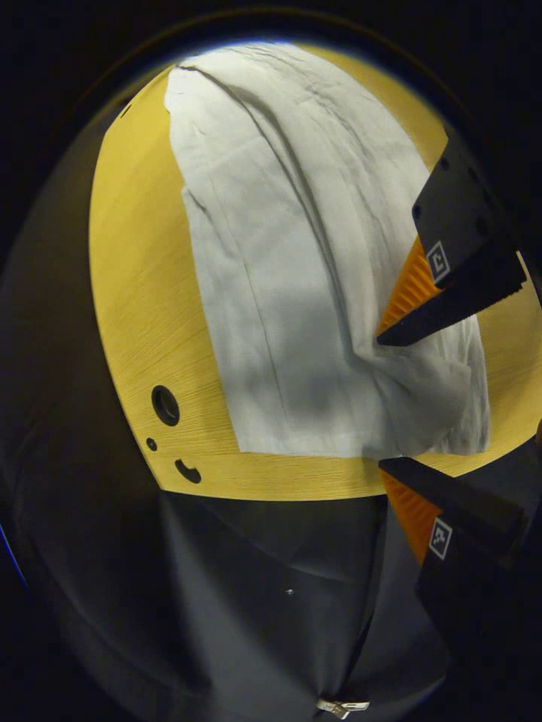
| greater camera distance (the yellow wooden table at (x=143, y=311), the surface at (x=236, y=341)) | the yellow wooden table at (x=143, y=311) |
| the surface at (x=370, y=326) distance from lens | 151 mm |
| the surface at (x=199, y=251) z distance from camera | 200 mm |
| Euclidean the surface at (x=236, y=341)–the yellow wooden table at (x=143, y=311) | 163 mm |
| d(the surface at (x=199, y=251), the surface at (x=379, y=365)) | 197 mm |
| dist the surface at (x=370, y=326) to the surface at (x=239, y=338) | 121 mm |
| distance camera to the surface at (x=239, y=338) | 206 mm |
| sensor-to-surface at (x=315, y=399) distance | 189 mm |
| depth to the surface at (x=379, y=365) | 153 mm |
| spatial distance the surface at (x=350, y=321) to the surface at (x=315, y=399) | 71 mm |
